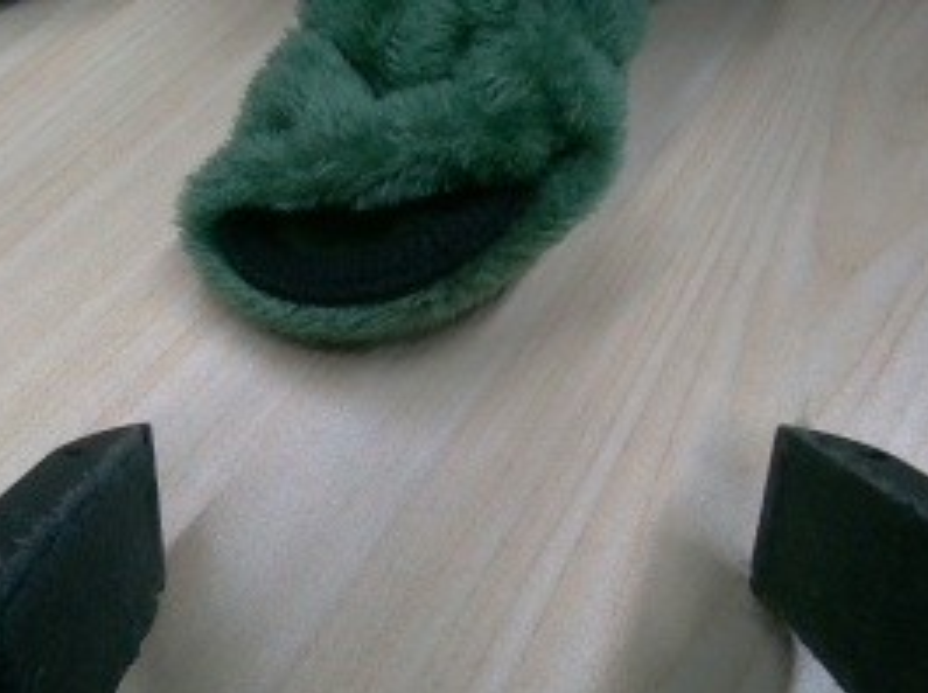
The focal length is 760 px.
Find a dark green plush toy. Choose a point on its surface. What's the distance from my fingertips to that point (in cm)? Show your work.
Where the fingertips would meet: at (457, 470), depth ≈ 11.4 cm
Dark green plush toy: at (414, 162), depth ≈ 10.8 cm
Ahead = object depth − fingertip depth = 10.8 − 11.4 = -0.6 cm
Right of the fingertips ≈ -0.6 cm
Down from the fingertips ≈ -4.4 cm
Total distance = √(ahead² + right² + down²) = √((-0.6)² + (-0.6)² + (-4.4)²) = 4.5 cm
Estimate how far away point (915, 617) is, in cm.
6.3
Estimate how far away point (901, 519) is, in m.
0.065
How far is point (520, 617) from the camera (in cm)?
10.1
